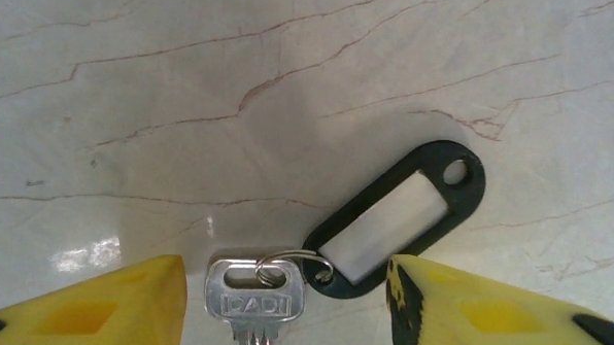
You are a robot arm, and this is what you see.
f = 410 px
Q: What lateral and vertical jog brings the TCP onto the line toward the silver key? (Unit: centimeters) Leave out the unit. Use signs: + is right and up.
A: (-0.8, -1.5)
